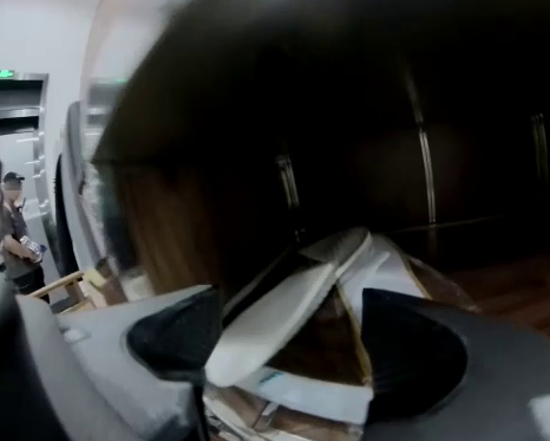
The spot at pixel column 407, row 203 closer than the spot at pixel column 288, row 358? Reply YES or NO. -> NO
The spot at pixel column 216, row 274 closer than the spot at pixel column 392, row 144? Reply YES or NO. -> YES
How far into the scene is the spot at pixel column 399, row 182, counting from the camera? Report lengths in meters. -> 0.346 metres
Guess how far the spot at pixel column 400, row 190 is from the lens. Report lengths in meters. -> 0.351 metres
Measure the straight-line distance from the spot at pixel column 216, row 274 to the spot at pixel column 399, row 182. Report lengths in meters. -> 0.416 metres
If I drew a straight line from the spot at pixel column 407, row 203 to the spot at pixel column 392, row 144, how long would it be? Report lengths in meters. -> 0.142 metres
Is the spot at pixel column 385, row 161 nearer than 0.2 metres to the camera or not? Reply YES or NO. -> NO
